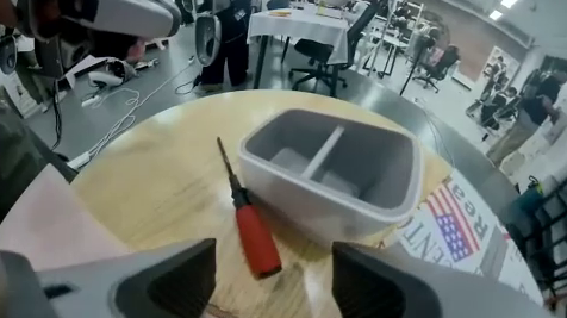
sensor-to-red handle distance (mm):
128
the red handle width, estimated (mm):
24
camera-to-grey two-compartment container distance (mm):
182
